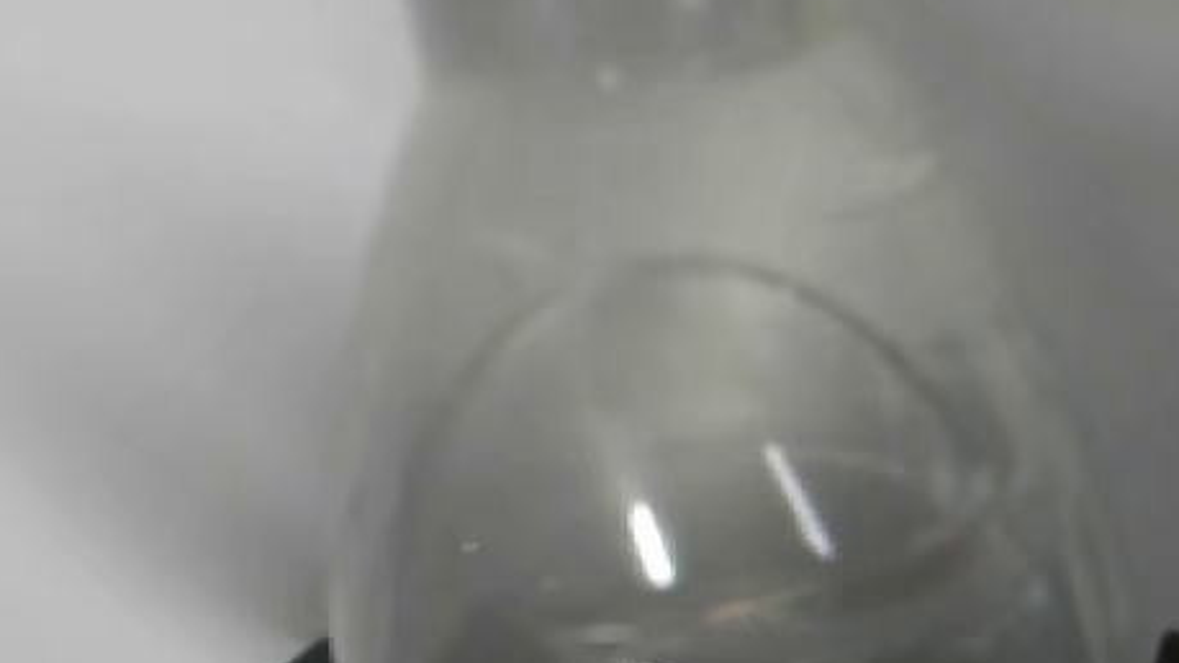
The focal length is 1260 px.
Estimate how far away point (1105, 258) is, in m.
0.114
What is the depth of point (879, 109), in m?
0.109
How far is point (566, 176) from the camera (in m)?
0.113
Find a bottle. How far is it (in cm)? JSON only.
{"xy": [735, 651], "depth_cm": 12.5}
